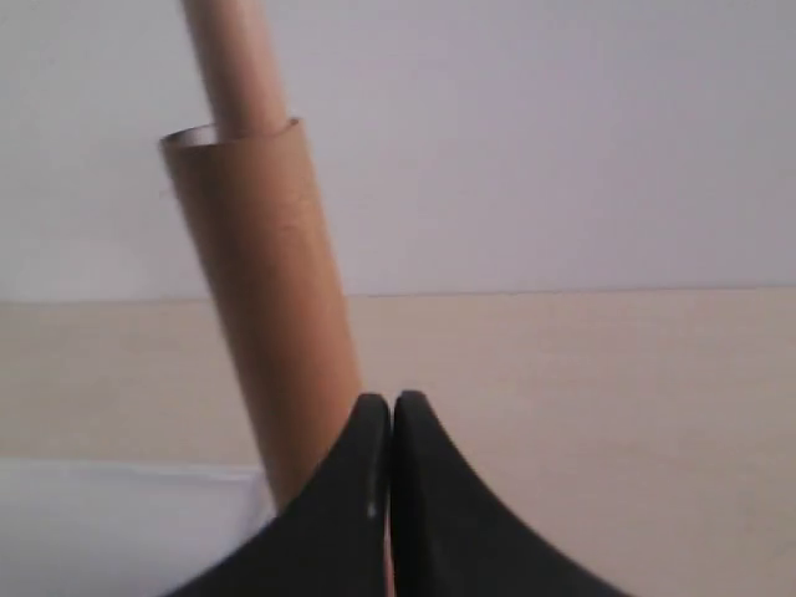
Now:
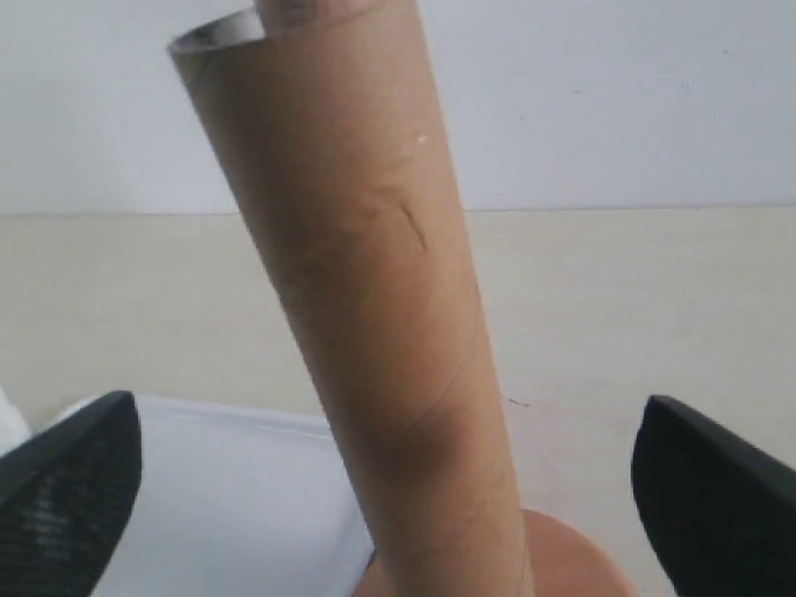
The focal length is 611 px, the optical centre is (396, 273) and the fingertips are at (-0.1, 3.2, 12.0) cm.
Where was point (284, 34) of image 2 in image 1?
[232, 142]
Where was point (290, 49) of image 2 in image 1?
[235, 150]
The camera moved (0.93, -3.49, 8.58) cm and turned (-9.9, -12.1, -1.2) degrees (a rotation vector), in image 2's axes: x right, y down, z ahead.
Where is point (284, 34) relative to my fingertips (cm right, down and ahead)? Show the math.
Same point in image 1: (232, 142)
Lens distortion: small
Without the rotation = (232, 142) rotated by (9.9, 12.1, 1.2) degrees = (364, 30)
Parallax in x = 364 − 284 = 80 px
Pixels from centre = 364 − 396 = -32 px
Depth = (focal length × move right − pixels from centre × move ahead) / parallax = (611 × 0.93 − (-32) × 8.58) / 80 = (568.23 − (-274.56)) / 80 = 842.79 / 80 = 10.5 cm
Right of the camera = (x − centre x) × depth / focal length = (284 − 396) × 10.5 / 611 = -1.9 cm
Down from the camera = (y − centre y) × depth / focal length = (34 − 273) × 10.5 / 611 = -4.1 cm
From the fingertips = (right, down, depth) − fingertips = (-1.9, -4.1, 10.5) − (-0.1, 3.2, 12.0) = (-1.8, -7.3, -1.5) cm
Would the fingertips close on that exact spot? no
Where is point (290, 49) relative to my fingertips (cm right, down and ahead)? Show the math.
Same point in image 1: (235, 150)
Lens distortion: small
Without the rotation = (235, 150) rotated by (9.9, 12.1, 1.2) degrees = (367, 39)
Parallax in x = 367 − 290 = 77 px
Pixels from centre = 367 − 396 = -29 px
Depth = (focal length × move right − pixels from centre × move ahead) / parallax = (611 × 0.93 − (-29) × 8.58) / 77 = (568.23 − (-248.82)) / 77 = 817.05 / 77 = 10.6 cm
Right of the camera = (x − centre x) × depth / focal length = (290 − 396) × 10.6 / 611 = -1.8 cm
Down from the camera = (y − centre y) × depth / focal length = (49 − 273) × 10.6 / 611 = -3.9 cm
From the fingertips = (right, down, depth) − fingertips = (-1.8, -3.9, 10.6) − (-0.1, 3.2, 12.0) = (-1.7, -7.1, -1.4) cm
Would the fingertips close on that exact spot? no
